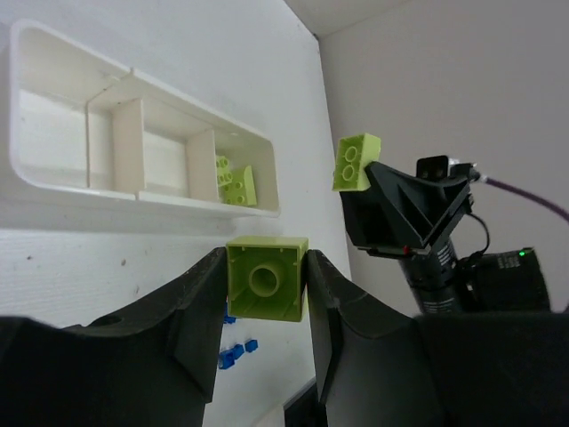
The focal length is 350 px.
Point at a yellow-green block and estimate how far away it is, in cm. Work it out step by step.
Location: (358, 150)
Opposite edges: (353, 190), (360, 135)
Size in pixels = √((360 − 353)² + (190 − 135)²) = 55 px
Physical size ≈ 4.6 cm
Distance from the camera = focal length × physical size / size in pixels = 350 × 4.6 / 55 = 29.3 cm
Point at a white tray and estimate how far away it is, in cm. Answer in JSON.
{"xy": [98, 135], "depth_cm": 28.1}
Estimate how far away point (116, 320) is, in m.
0.073
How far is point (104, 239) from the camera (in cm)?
27.6
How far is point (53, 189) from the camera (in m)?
0.193
